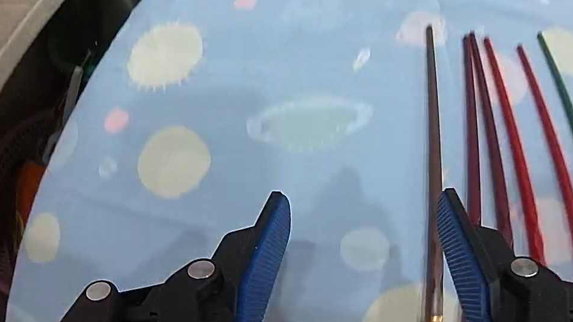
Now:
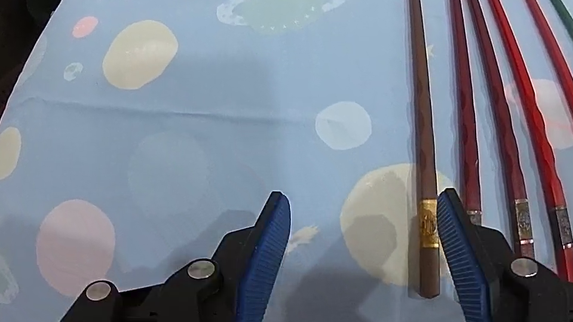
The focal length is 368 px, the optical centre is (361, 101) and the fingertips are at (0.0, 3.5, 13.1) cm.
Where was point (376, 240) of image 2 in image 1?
out of view
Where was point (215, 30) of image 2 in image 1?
[245, 145]
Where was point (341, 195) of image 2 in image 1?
[360, 309]
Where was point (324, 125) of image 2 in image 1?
[347, 249]
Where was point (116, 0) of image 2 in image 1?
[146, 96]
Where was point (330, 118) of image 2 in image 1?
[352, 243]
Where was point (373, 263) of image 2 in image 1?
out of view
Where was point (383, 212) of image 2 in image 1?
out of view
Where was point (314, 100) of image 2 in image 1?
[338, 224]
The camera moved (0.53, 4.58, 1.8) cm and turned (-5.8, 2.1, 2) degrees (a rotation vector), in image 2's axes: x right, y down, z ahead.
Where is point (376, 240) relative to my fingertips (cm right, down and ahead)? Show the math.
Match in image 1: out of view, so can't triangulate
Estimated depth: about 13.7 cm
Right of the camera: about 0.6 cm
Down from the camera: about 5.5 cm
Offset = (right, down, depth) - fingertips = (0.6, 5.5, 13.7) - (0.0, 3.5, 13.1) = (0.6, 2.0, 0.6) cm
Between the fingers? no
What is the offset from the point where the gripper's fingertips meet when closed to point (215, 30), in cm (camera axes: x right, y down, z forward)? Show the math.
Match in image 1: (245, 145)
Lens distortion: too large to triangulate
Estimated depth: about 18.5 cm
Right of the camera: about -7.9 cm
Down from the camera: about -3.8 cm
Offset = (right, down, depth) - fingertips = (-7.9, -3.8, 18.5) - (0.0, 3.5, 13.1) = (-7.9, -7.3, 5.4) cm
Between the fingers? no
